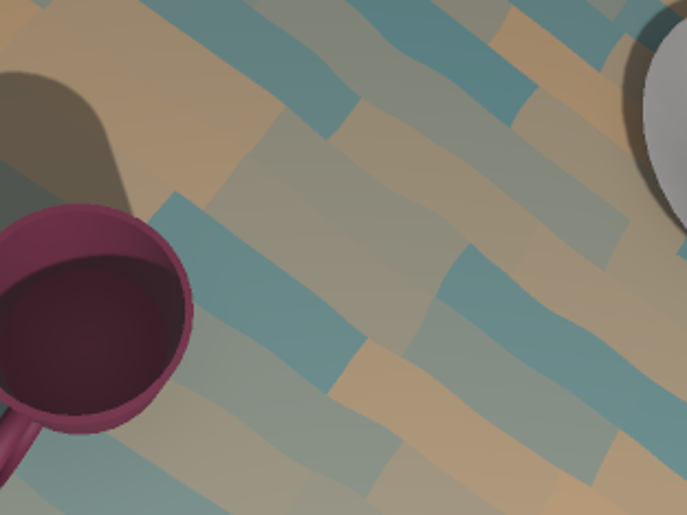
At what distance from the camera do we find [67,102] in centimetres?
39.7

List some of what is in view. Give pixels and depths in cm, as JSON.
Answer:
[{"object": "mug", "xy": [69, 329], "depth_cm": 36.7}]

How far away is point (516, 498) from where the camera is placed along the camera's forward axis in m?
0.41

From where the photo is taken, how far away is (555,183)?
46.5 cm

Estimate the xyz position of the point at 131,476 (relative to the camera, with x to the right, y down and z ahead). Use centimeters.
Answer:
(-9.6, 9.9, 36.3)

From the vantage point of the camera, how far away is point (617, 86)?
1.624 ft

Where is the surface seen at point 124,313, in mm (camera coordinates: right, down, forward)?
(-103, 26, 376)

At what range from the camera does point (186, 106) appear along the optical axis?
414mm

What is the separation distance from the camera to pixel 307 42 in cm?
44.3

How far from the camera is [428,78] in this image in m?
0.46

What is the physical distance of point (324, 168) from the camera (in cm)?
42.7
